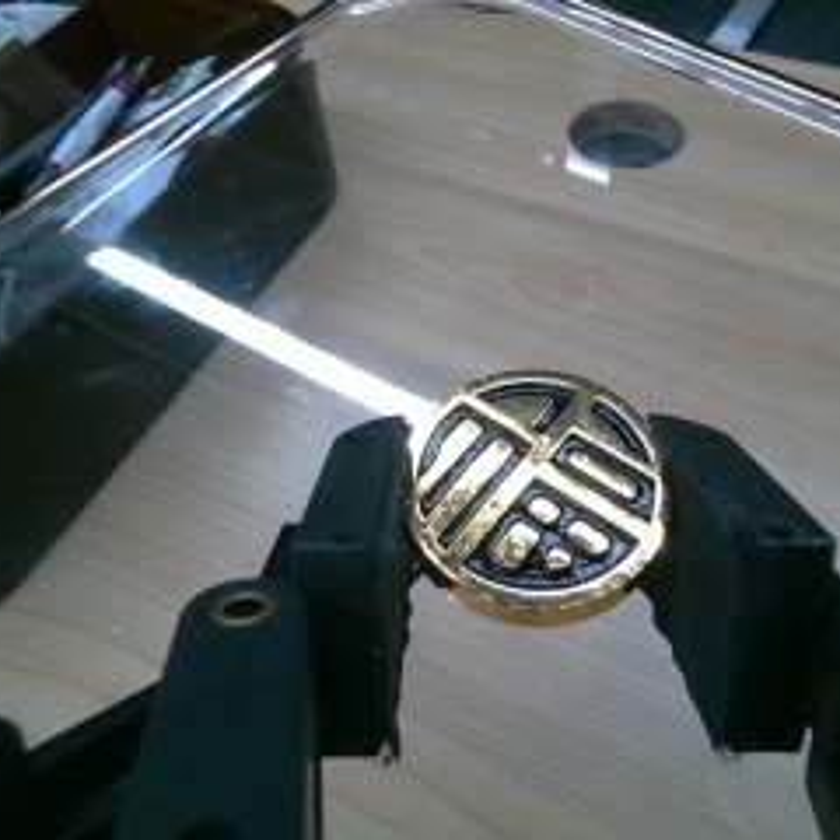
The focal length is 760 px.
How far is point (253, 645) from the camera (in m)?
0.06
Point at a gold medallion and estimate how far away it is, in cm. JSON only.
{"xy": [537, 505], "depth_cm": 8.9}
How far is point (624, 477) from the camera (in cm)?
9.0
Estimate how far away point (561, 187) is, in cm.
31.5
